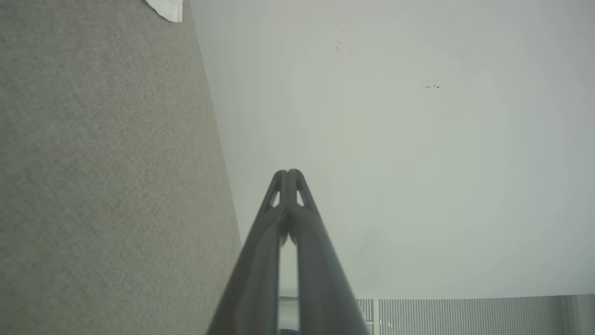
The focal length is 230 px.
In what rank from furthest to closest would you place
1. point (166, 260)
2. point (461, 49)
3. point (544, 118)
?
point (544, 118)
point (461, 49)
point (166, 260)

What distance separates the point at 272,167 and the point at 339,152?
0.715 feet

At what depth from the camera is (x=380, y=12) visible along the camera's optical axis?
496 mm

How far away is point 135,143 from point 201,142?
0.435ft

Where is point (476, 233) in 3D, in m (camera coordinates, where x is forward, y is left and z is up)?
(0.893, -0.736, -0.300)

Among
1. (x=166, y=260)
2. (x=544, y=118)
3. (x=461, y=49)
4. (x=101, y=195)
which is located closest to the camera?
(x=101, y=195)

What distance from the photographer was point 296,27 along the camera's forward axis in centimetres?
51.3

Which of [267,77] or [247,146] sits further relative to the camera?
[247,146]

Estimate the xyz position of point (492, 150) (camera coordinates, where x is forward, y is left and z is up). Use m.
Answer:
(0.698, -0.627, 0.031)

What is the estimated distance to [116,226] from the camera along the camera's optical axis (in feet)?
0.556

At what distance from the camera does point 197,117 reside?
1.018 ft

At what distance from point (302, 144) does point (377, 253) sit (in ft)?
2.177

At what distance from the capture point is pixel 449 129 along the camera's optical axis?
0.659m

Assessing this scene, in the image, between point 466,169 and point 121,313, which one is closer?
point 121,313

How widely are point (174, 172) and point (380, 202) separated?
0.744 m

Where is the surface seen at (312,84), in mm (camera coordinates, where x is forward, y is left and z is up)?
(586, -41, 195)

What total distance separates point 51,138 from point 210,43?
0.489 meters

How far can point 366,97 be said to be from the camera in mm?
605

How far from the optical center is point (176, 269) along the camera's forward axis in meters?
0.252

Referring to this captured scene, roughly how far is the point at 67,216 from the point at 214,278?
277 mm

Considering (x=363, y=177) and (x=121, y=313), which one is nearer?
(x=121, y=313)

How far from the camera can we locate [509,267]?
3.077 ft

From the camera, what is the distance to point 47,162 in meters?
0.120
